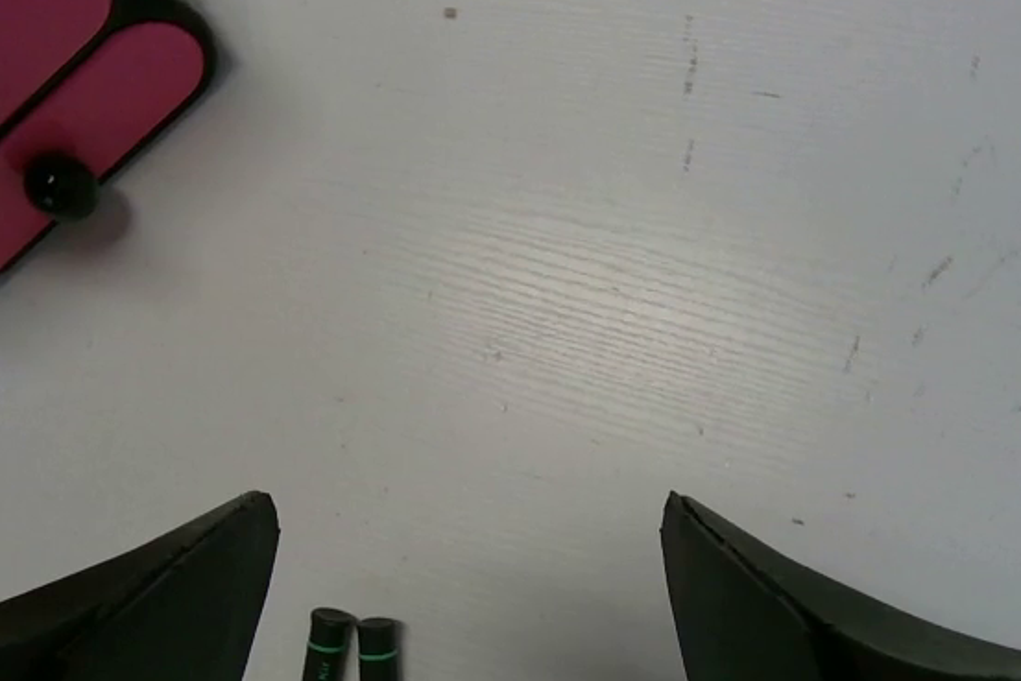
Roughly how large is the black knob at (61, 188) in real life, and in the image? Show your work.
Real span ~ 2.9 cm
Edges: (61, 154), (61, 220)
Span in the image = 220 - 154 = 66 px
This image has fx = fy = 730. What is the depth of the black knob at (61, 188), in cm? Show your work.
Distance from the camera = focal length * real span / span in the image = 730 * 2.9 / 66 = 32.1 cm
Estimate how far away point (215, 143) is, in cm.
34.9
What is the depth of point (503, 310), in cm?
31.3
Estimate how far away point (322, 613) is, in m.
0.32
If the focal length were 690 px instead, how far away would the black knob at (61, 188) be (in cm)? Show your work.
Distance from the camera = focal length * real span / span in the image = 690 * 2.9 / 66 = 30.3 cm
